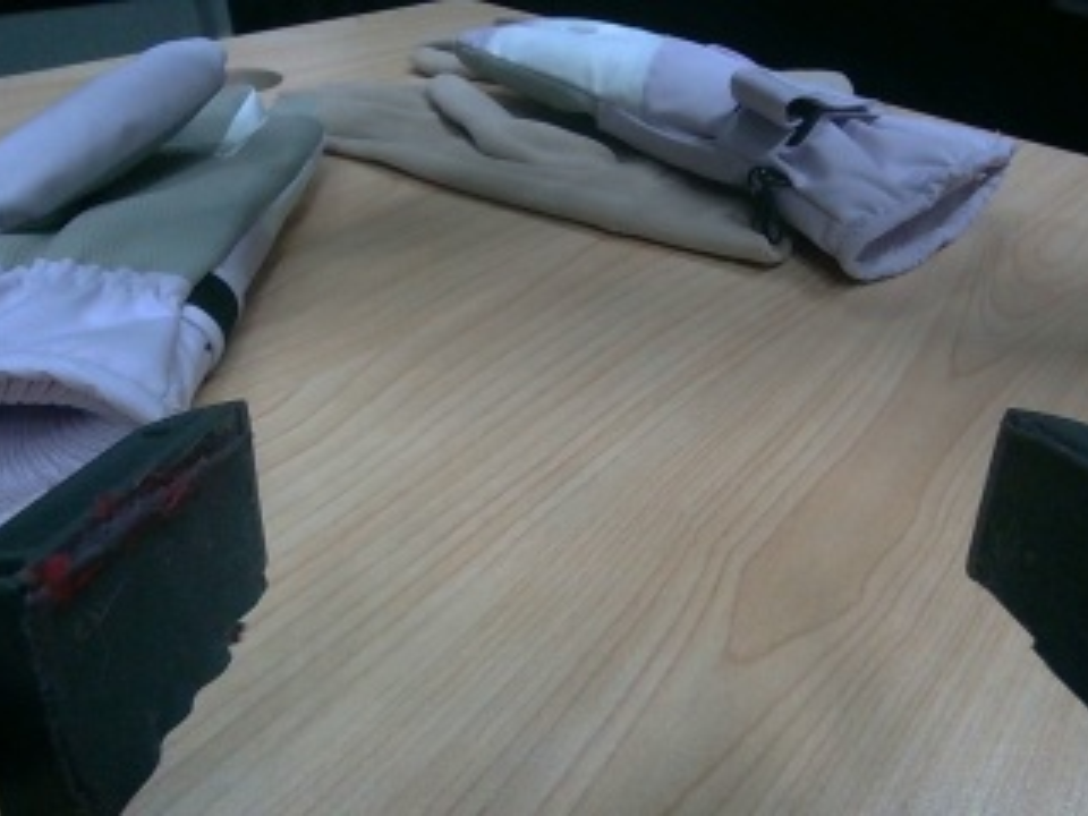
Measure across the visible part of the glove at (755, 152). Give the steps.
Physical span ~ 23.5 cm
Endpoints: (464, 60), (970, 220)
Span in pixels = sqrt((970 - 464)**2 + (220 - 60)**2) = 531 px
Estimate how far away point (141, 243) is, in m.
0.20
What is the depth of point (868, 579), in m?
0.16
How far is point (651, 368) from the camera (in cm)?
21.5
